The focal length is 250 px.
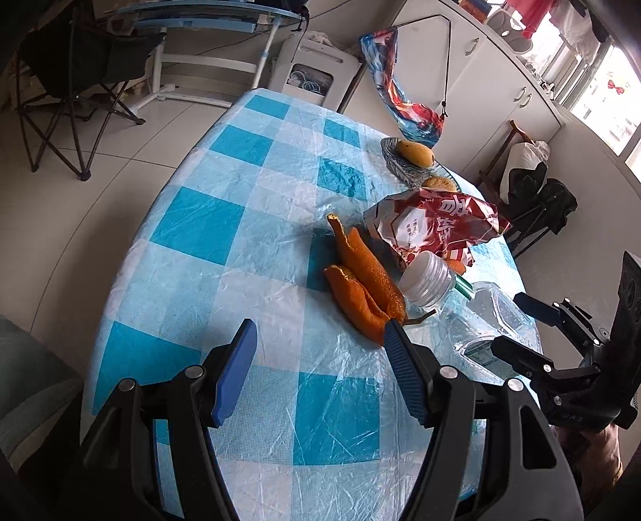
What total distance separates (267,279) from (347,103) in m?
1.149

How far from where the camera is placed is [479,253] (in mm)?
293

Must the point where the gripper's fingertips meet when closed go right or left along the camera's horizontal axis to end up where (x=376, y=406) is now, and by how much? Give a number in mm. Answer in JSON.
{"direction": "right", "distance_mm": 37}

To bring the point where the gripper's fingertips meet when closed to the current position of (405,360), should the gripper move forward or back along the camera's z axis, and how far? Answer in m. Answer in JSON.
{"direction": "back", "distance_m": 0.042}

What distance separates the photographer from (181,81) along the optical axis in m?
1.003

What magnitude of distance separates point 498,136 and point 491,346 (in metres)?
1.448

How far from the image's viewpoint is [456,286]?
6.30 inches

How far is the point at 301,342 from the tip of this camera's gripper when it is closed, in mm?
20

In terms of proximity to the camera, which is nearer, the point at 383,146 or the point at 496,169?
the point at 383,146

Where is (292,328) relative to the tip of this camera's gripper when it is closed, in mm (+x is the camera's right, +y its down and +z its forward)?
(-15, 6, 13)

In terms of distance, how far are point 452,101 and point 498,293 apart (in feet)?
3.972

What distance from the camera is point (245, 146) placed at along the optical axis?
220 mm

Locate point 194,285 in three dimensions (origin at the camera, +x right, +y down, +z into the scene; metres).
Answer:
(-0.074, 0.015, 0.132)

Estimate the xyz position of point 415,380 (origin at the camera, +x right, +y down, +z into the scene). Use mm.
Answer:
(34, 43, 76)

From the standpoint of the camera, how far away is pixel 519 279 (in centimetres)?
31.3

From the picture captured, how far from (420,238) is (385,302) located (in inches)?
2.79

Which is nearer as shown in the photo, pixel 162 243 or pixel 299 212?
pixel 162 243

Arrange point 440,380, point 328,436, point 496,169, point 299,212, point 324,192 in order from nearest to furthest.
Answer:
point 440,380
point 328,436
point 299,212
point 324,192
point 496,169

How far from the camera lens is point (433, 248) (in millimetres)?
206

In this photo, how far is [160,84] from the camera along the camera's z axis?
3.128 ft

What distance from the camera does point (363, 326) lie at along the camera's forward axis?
0.153 meters

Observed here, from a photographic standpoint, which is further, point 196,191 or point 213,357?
point 196,191

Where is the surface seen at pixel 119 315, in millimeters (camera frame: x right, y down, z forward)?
(-111, 31, 102)

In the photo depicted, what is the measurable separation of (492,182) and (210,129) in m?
1.474

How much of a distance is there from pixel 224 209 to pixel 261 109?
0.623 ft

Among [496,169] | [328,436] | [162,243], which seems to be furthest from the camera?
[496,169]

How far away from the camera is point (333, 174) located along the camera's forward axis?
0.820 ft
